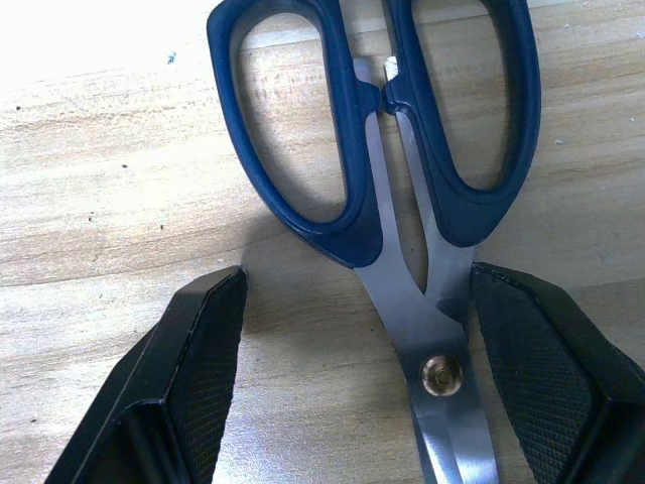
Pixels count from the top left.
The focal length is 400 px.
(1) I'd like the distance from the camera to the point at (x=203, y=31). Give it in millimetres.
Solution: Approximately 110mm.
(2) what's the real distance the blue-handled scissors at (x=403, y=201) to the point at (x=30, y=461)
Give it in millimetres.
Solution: Approximately 121mm.
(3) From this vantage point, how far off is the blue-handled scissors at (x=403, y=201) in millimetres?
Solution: Approximately 105mm.
